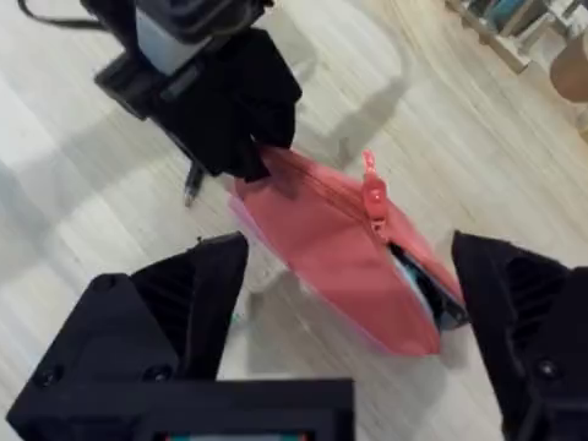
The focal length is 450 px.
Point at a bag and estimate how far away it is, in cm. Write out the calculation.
Pixel: (324, 218)
Edges: (266, 148), (450, 328)
Span in pixels = sqrt((450 - 266)^2 + (328 - 148)^2) = 257 px
Real span: about 19.9 cm
Distance = focal length * real span / span in pixels = 450 * 19.9 / 257 = 34.8 cm
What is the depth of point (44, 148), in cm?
39.9
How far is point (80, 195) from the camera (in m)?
0.395
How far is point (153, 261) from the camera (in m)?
0.390
